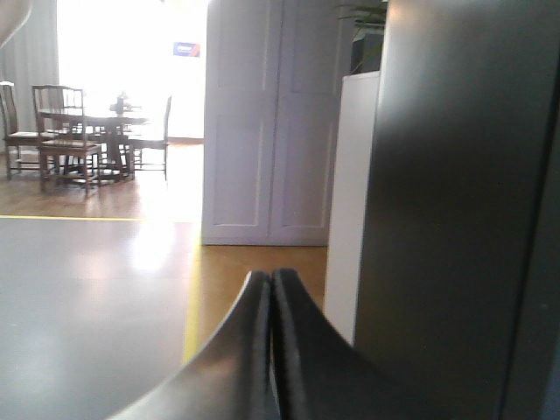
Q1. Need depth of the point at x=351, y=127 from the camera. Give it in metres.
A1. 1.39

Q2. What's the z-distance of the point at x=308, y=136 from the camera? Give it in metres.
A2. 2.47

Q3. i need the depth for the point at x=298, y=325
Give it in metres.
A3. 0.09

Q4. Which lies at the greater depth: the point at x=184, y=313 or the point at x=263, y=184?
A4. point at x=263, y=184

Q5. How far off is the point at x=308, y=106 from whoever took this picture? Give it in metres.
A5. 2.43

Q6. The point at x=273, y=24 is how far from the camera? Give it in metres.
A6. 2.30

